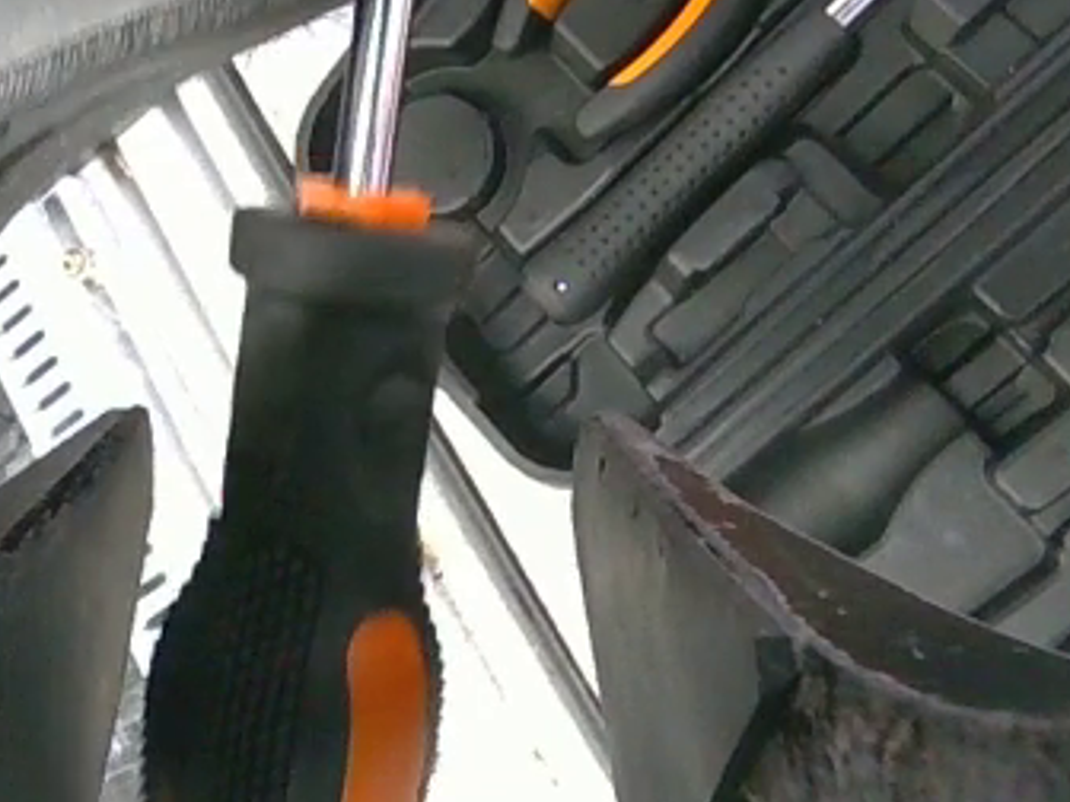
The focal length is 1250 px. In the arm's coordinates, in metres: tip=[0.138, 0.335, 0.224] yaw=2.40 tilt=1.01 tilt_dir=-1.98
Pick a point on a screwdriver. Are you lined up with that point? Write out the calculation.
Screwdriver: pixel (294, 676)
Spot straight below the gripper: (358, 430)
Offset right in the picture ≈ 0.010 m, ignoring height (the point only appears left of the landing spot because of the viewpoint)
Offset up in the picture ≈ -0.020 m
Picture right, in the arm's axes = (cos(yaw), sin(yaw)) = (cos(2.40), sin(2.40)) = (-0.737, 0.675)
Picture up, in the arm's axes = (-sin(yaw), cos(yaw)) = (-0.675, -0.737)
Move = offset right * picture right + offset up * picture up = 0.010 * (-0.737, 0.675) + (-0.020) * (-0.675, -0.737) = (0.006, 0.021) m
Target = tip + move = (0.138, 0.335) + (0.006, 0.021) = (0.144, 0.356) m
Distance to move = sqrt(0.006^2 + 0.021^2) = 0.022 m
Lined up (within 0.02 m)? 0.022 >= 0.02, so no
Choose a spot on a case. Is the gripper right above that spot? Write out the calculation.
Case: pixel (1023, 323)
Spot straight below the gripper: (358, 430)
Offset right in the picture ≈ 0.072 m
Offset up in the picture ≈ 0.015 m
Picture right, in the arm's axes = (cos(yaw), sin(yaw)) = (cos(2.40), sin(2.40)) = (-0.737, 0.675)
Picture up, in the arm's axes = (-sin(yaw), cos(yaw)) = (-0.675, -0.737)
Move = offset right * picture right + offset up * picture up = 0.072 * (-0.737, 0.675) + 0.015 * (-0.675, -0.737) = (-0.063, 0.038) m
Target = tip + move = (0.138, 0.335) + (-0.063, 0.038) = (0.075, 0.373) m
Distance to move = sqrt((-0.063)^2 + 0.038^2) = 0.074 m
Lined up (within 0.02 m)? 0.074 >= 0.02, so no
